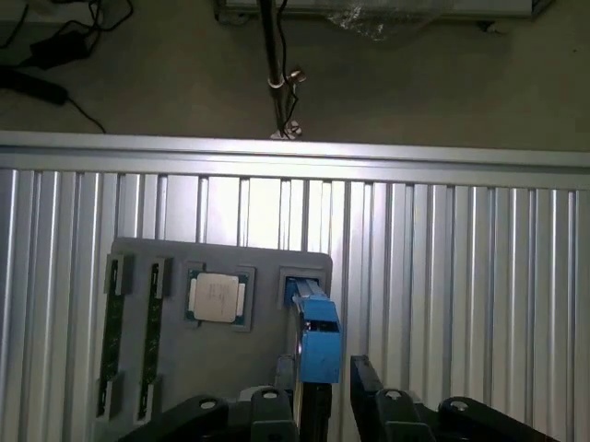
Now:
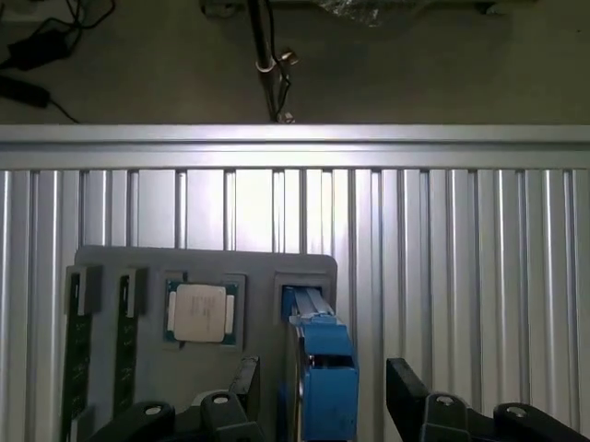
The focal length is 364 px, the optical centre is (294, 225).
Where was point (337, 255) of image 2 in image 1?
[333, 254]
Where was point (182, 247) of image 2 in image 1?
[202, 241]
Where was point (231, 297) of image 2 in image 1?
[243, 285]
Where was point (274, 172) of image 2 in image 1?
[282, 181]
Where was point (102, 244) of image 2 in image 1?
[134, 236]
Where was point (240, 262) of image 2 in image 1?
[250, 257]
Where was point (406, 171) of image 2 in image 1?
[394, 185]
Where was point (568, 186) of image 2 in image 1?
[533, 205]
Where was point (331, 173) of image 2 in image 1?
[330, 184]
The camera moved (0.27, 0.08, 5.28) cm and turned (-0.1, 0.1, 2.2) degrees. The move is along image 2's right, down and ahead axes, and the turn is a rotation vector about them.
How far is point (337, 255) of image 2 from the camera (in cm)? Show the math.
In image 1: (333, 254)
Lens distortion: small
Without the rotation = (333, 254) rotated by (0.1, -0.1, -2.2) degrees = (333, 252)
Disparity in x = 333 - 337 = -4 px, too small to triangulate
Depth ~ 29.2 cm
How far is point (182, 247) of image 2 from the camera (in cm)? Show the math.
In image 1: (202, 241)
Lens distortion: small
Without the rotation = (202, 241) rotated by (0.1, -0.1, -2.2) degrees = (202, 244)
Disparity in x = 202 - 182 = 20 px
Pixels from centre = 202 - 294 = -92 px
Depth = (focal length * move right - pixels from centre * move ahead) / disparity = (364 * 0.27 - (-92) * 5.28) / 20 = (98.28 - (-485.76)) / 20 = 584.04 / 20 = 29.2 cm
